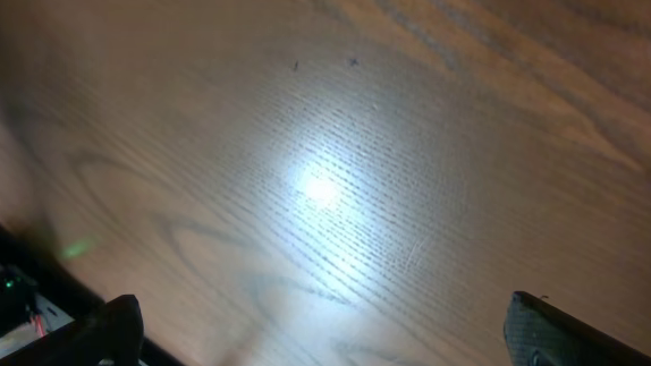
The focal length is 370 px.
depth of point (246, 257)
0.31 m

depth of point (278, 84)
0.25 m

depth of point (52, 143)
0.35 m

